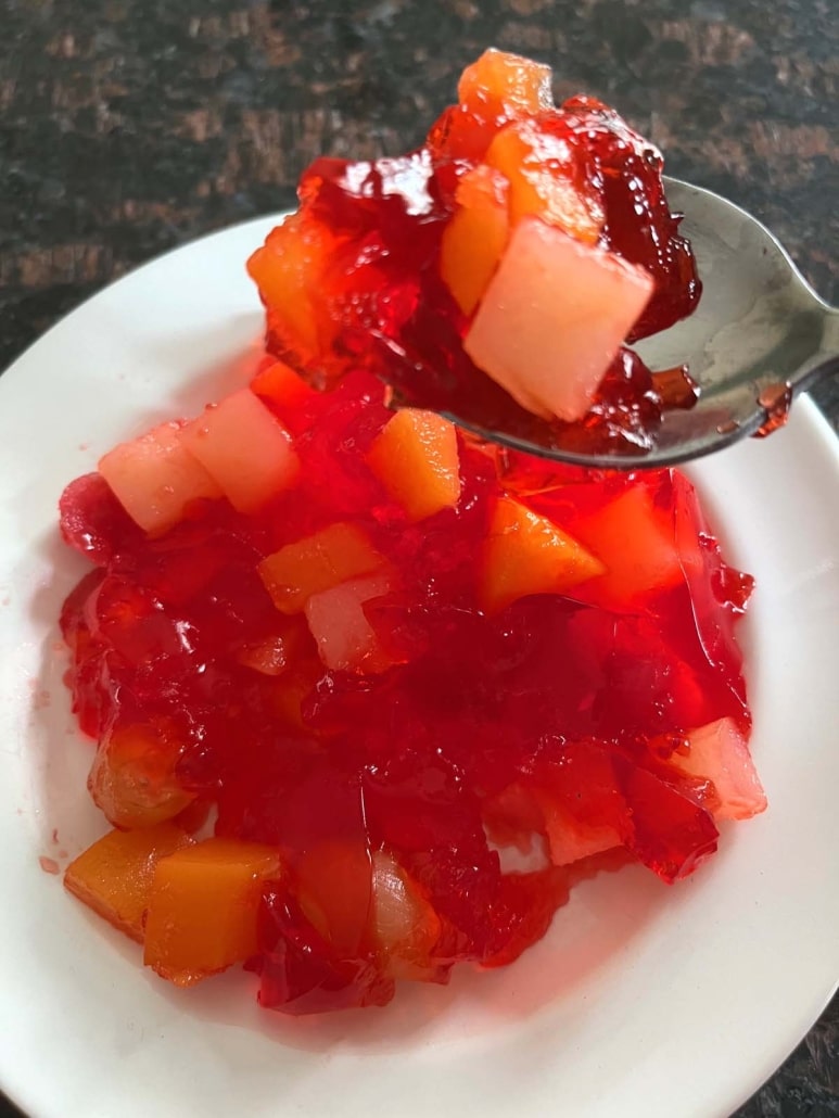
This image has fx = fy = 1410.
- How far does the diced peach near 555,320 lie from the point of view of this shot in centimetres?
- 14.0 cm
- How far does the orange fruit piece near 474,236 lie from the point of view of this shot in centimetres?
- 14.2 cm
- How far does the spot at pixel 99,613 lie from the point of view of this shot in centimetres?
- 18.4 cm
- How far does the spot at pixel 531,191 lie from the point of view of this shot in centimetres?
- 14.3 cm
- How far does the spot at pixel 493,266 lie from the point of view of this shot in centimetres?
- 14.2 cm
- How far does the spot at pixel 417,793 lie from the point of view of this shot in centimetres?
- 17.7 cm
